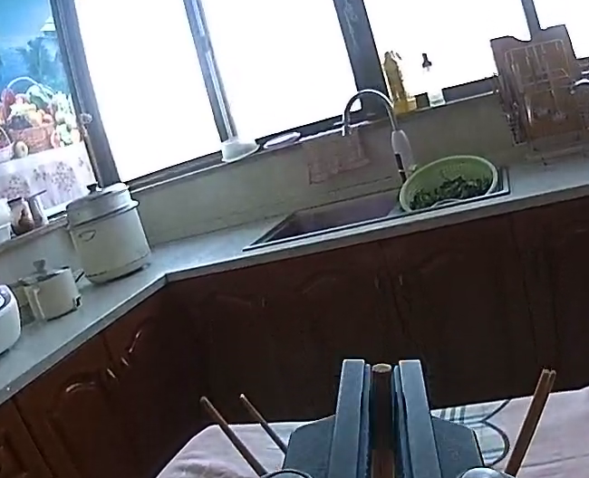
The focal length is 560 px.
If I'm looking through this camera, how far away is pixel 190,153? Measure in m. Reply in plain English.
Pixel 190,153 lies at roughly 2.42 m from the camera.
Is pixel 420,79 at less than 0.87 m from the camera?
nope
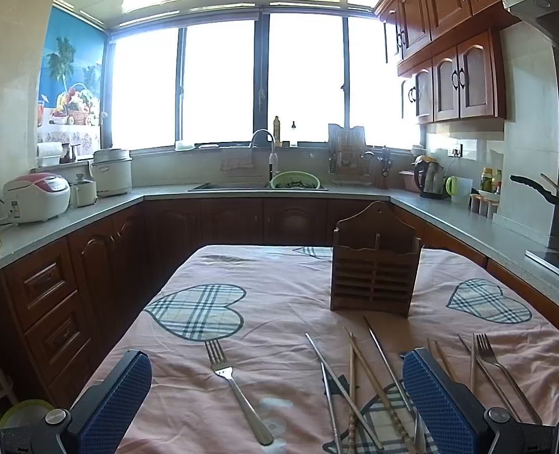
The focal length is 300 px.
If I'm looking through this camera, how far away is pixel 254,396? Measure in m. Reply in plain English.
Pixel 254,396 lies at roughly 0.32 m from the camera.
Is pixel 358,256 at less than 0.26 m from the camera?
nope
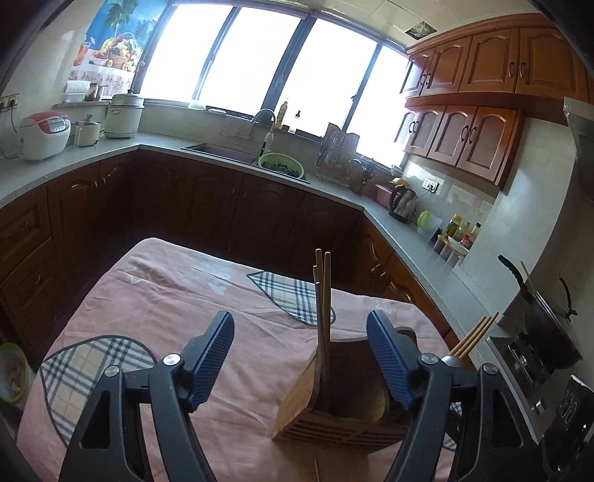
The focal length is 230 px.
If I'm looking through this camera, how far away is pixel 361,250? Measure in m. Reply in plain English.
Pixel 361,250 lies at roughly 1.24 m from the camera.
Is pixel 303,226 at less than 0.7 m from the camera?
nope
